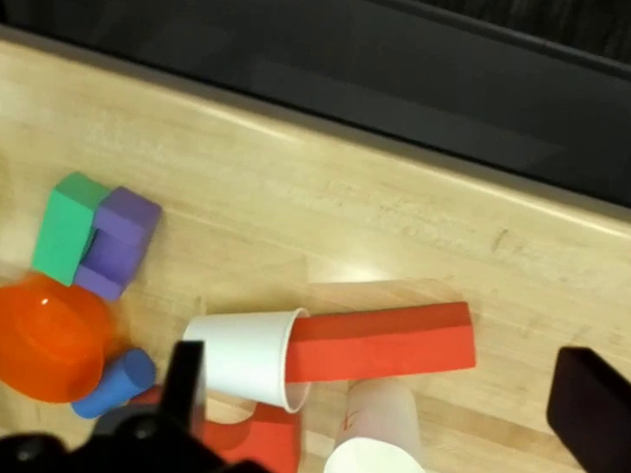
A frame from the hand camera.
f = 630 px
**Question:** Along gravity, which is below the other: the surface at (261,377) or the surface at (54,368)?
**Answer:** the surface at (54,368)

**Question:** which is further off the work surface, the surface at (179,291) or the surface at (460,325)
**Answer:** the surface at (460,325)

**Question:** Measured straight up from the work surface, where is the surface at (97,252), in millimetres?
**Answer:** ~24 mm

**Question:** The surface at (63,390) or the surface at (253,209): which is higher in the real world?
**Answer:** the surface at (63,390)

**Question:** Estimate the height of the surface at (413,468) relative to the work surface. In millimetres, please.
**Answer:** ~89 mm

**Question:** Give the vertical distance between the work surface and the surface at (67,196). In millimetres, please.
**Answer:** ~36 mm

